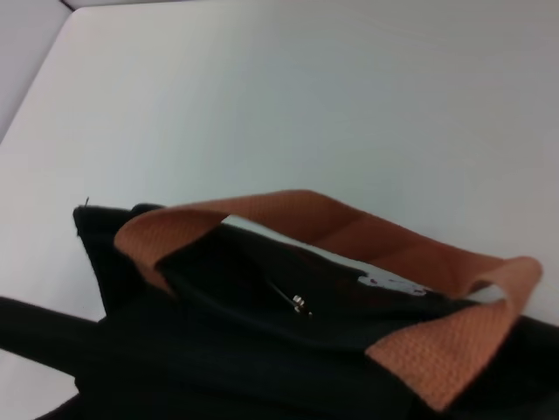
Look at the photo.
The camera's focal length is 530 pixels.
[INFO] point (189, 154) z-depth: 53.4 centimeters
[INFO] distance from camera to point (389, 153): 41.6 centimeters
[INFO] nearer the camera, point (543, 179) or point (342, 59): point (543, 179)
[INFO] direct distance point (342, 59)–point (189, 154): 17.7 centimeters
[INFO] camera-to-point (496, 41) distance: 40.6 centimeters
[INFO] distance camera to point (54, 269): 57.5 centimeters
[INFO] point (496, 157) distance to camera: 37.1 centimeters
